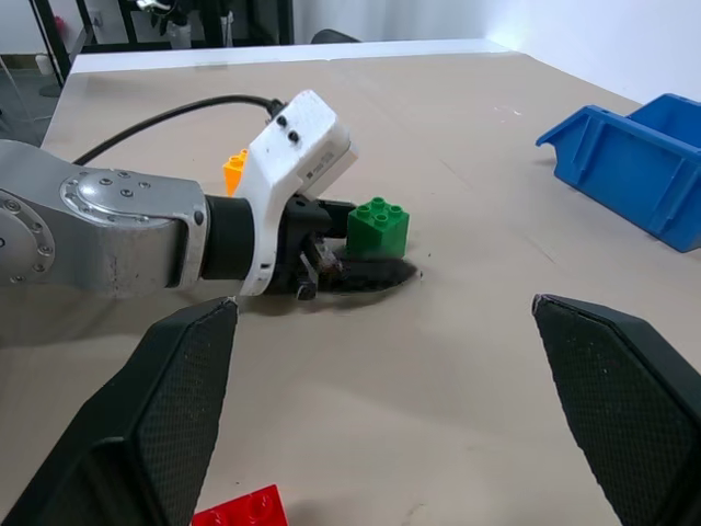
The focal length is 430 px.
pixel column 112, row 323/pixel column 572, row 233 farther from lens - Pixel column 572, row 233.
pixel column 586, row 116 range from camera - 39.3 centimeters.
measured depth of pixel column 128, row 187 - 20.4 centimeters.
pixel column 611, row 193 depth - 38.5 centimeters.
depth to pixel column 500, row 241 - 33.7 centimeters.
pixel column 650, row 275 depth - 31.4 centimeters.
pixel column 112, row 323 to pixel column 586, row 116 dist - 42.0 centimeters.
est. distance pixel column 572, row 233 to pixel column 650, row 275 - 6.3 centimeters.
